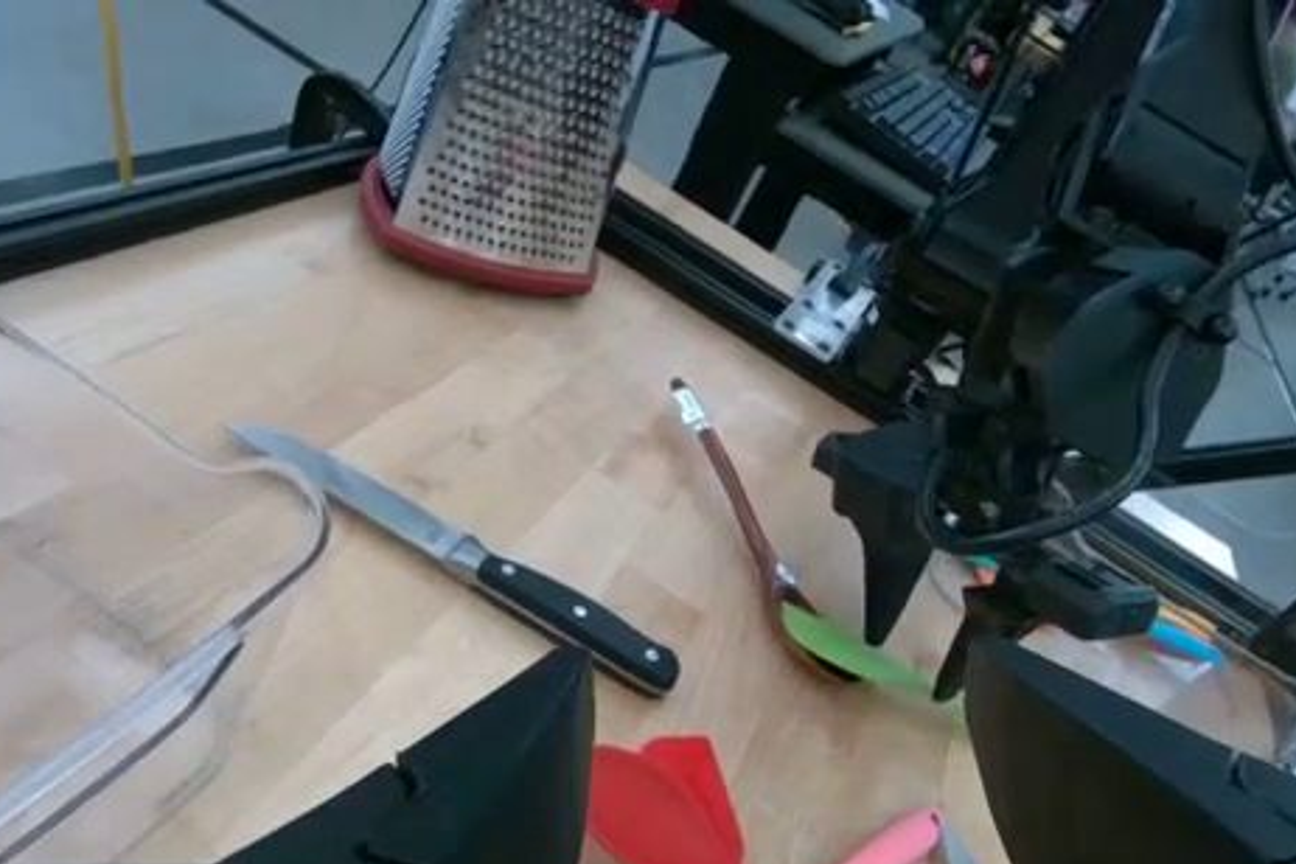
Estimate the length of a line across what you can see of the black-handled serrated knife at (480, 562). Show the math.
Actual size ~ 21.5 cm
Edge pixels: (261, 426), (674, 682)
Size in pixels = sqrt((674 - 261)**2 + (682 - 426)**2) = 486 px
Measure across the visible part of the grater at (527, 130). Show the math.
Actual size ~ 12.9 cm
Edge pixels: (403, 96), (620, 156)
Size in pixels = sqrt((620 - 403)**2 + (156 - 96)**2) = 225 px
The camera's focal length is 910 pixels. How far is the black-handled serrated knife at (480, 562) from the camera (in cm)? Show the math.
Distance = focal length * actual size / size in pixels = 910 * 21.5 / 486 = 40.3 cm
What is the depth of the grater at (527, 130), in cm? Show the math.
Distance = focal length * actual size / size in pixels = 910 * 12.9 / 225 = 52.2 cm
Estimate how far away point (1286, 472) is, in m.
0.591
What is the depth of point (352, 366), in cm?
46.6
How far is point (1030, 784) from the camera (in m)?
0.089
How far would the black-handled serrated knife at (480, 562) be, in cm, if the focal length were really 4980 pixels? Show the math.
Distance = focal length * actual size / size in pixels = 4980 * 21.5 / 486 = 220.3 cm
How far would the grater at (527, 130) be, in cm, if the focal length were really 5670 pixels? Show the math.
Distance = focal length * actual size / size in pixels = 5670 * 12.9 / 225 = 325.1 cm
